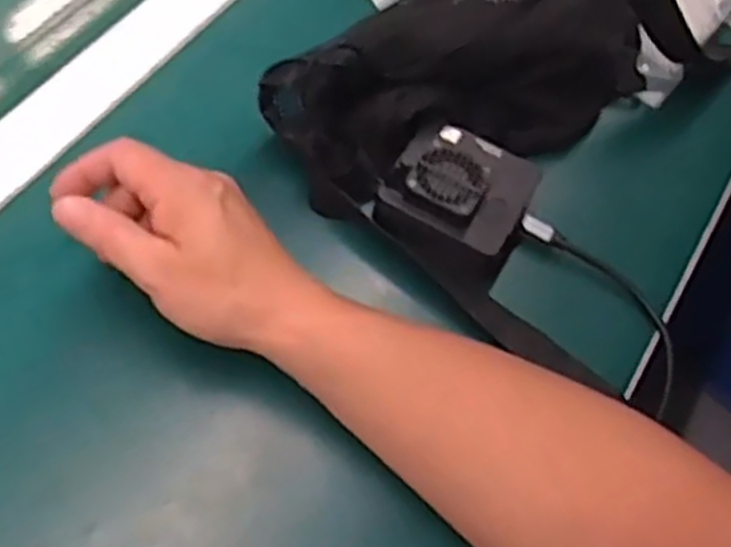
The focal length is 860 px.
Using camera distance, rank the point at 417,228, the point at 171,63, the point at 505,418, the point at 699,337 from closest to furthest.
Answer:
the point at 505,418 → the point at 417,228 → the point at 171,63 → the point at 699,337

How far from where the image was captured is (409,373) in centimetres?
38.8

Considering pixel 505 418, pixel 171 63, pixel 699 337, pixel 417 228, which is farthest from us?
pixel 699 337

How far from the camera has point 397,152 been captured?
0.490m

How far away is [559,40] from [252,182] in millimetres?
207

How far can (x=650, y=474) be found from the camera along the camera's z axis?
1.252 ft

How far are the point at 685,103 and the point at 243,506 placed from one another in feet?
1.262

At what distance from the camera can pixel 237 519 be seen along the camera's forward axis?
41.8 cm

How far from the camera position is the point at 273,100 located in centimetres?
48.4

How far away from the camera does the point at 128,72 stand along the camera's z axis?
53.2 cm

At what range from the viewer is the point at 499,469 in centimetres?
38.8

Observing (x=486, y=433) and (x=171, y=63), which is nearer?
(x=486, y=433)

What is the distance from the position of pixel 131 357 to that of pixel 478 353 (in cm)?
18.5

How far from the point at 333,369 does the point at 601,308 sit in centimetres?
19.1

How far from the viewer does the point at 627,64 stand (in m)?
0.558

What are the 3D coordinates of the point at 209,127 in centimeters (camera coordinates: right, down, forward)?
(-9.6, -9.1, 53.0)

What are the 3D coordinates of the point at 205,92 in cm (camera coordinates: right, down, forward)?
(-10.1, -11.4, 53.8)

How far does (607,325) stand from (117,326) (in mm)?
279

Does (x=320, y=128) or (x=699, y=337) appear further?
(x=699, y=337)

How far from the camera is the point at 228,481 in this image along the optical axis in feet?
1.395

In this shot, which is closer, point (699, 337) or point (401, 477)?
point (401, 477)

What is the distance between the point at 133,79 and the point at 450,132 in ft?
0.656

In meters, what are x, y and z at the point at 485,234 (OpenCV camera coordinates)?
(0.066, -0.021, 0.470)
